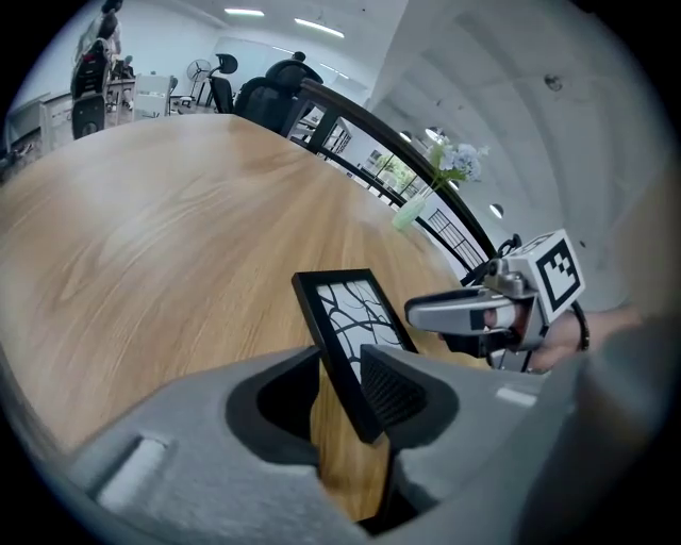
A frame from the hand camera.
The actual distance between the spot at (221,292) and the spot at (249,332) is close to 4.0 cm.
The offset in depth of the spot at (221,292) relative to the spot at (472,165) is -16.0 cm.
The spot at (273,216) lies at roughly 19.9 cm from the camera.
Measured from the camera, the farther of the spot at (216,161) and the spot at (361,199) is the spot at (361,199).
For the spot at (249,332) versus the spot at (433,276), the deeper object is the spot at (433,276).
